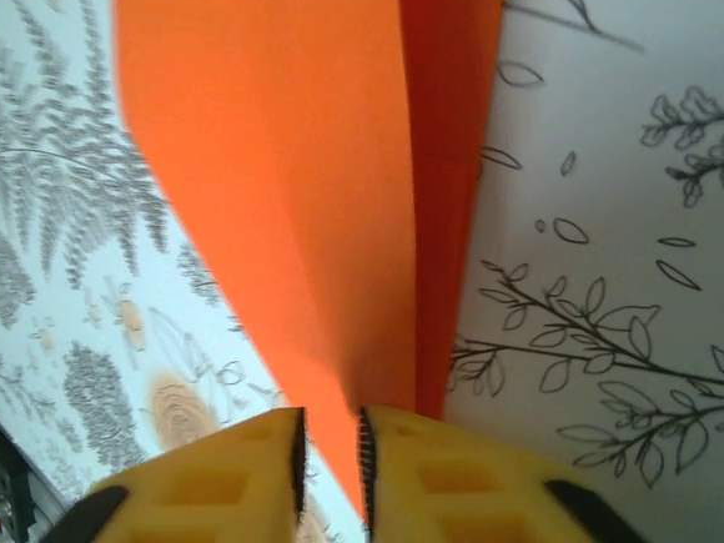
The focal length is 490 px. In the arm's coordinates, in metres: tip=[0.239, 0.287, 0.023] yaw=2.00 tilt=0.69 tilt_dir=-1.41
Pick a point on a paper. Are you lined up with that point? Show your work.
Paper: pixel (287, 131)
Where the gripper would land if lowered vertically: (362, 405)
Offset right in the image: about -0.016 m
Offset up in the image: about 0.054 m
Image right, in the arm's axes = (cos(yaw), sin(yaw)) = (cos(2.00), sin(2.00)) = (-0.416, 0.909)
Image up, in the arm's axes = (-sin(yaw), cos(yaw)) = (-0.909, -0.416)
Move = offset right * image right + offset up * image up = -0.016 * (-0.416, 0.909) + 0.054 * (-0.909, -0.416) = (-0.042, -0.037) m
Target = tip + move = (0.239, 0.287) + (-0.042, -0.037) = (0.197, 0.250) m
Length of the move = sqrt((-0.042)^2 + (-0.037)^2) = 0.056 m
Lined up (within 0.02 m)? 0.056 >= 0.02, so no
